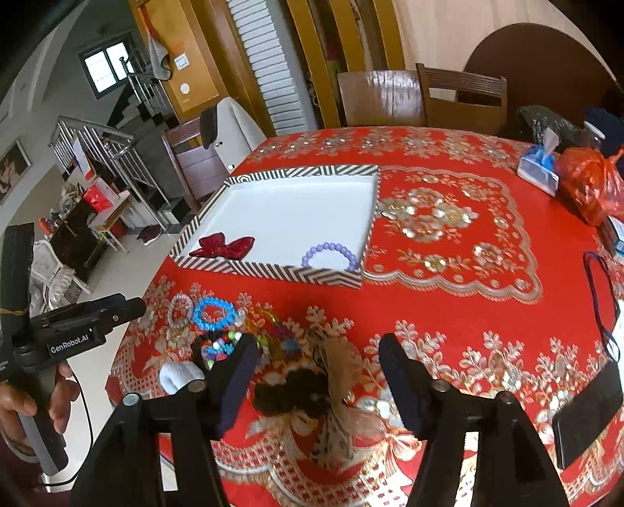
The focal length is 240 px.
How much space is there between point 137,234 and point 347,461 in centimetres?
303.3

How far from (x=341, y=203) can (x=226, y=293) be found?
0.757ft

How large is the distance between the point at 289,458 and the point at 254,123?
1092 mm

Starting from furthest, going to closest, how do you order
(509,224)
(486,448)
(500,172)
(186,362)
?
(500,172) → (509,224) → (186,362) → (486,448)

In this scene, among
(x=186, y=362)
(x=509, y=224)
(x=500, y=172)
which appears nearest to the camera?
(x=186, y=362)

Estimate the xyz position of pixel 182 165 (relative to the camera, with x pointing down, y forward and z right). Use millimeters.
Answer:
(-538, 944, -635)

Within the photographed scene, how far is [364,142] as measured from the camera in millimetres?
521

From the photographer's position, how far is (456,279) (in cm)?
25.9

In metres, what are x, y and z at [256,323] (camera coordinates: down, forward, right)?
(0.058, 0.290, -0.072)

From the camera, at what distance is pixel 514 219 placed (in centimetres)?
28.5

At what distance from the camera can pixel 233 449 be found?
0.200 metres

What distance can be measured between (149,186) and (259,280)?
7.523 ft

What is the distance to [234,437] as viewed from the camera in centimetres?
20.9

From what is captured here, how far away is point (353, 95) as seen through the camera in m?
0.824

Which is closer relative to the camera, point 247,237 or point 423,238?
point 423,238

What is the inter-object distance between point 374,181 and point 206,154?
0.876m

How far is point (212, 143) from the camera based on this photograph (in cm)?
86.9

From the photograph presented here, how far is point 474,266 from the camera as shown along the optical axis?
0.261 metres

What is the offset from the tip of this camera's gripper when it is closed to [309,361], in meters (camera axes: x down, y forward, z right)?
(0.054, 0.117, -0.006)

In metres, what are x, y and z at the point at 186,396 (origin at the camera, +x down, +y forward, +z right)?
(0.043, 0.070, -0.046)

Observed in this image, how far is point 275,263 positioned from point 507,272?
325 millimetres

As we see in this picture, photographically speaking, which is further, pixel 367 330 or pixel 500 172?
pixel 500 172

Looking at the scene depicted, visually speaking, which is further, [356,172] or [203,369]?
[356,172]

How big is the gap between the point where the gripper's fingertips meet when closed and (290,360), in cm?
13.7

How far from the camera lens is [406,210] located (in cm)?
34.6

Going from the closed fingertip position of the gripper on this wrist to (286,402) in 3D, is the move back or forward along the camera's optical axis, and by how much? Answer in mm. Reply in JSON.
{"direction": "forward", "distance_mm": 79}

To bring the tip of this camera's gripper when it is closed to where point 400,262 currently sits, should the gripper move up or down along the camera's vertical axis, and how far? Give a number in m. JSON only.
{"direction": "up", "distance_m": 0.054}
